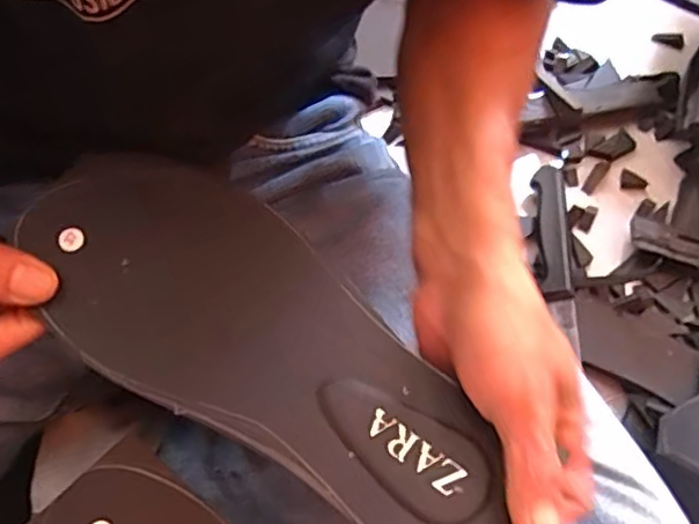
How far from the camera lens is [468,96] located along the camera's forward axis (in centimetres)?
32.5

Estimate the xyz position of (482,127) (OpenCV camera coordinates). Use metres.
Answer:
(0.060, -0.061, 0.317)

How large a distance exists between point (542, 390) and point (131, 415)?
0.900 feet

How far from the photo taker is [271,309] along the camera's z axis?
29.9 cm

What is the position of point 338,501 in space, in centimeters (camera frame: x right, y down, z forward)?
(-0.5, 9.7, 27.0)

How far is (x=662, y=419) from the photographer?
44.8cm

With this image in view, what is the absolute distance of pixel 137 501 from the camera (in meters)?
0.303

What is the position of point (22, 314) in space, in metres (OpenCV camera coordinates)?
(-0.145, 0.024, 0.296)

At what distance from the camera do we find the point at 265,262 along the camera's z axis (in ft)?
1.014

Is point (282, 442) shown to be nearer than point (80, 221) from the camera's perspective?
Yes

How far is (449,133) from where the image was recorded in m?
0.324

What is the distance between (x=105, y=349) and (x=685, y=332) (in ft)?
1.330

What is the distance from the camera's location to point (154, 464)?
0.308m

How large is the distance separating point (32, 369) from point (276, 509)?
15.6 cm

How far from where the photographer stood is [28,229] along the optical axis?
0.302 m

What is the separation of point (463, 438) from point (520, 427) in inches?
1.11

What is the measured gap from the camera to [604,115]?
2.000 feet

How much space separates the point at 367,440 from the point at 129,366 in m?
0.106

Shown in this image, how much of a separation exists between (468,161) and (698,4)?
33.3 centimetres
